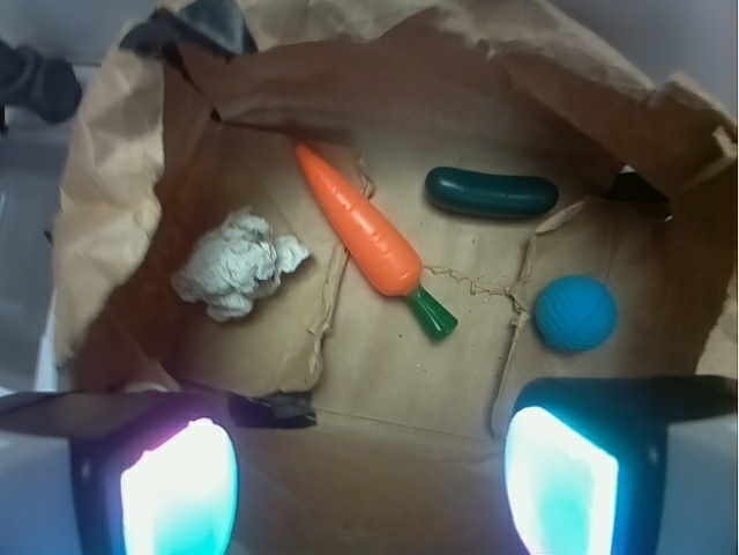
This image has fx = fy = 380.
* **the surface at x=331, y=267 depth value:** 8.8 inches
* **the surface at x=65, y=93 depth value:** 10.4 inches
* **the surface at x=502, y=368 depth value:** 8.5 inches
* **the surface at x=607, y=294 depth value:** 7.3 inches
